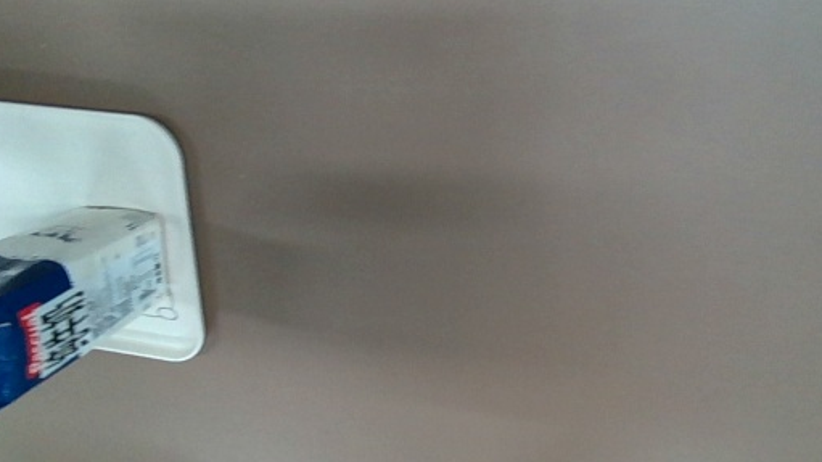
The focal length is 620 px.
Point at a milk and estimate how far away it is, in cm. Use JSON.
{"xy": [42, 311], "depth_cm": 37.9}
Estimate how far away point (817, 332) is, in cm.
43.4
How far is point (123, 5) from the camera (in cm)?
43.3
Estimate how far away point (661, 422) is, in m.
0.491
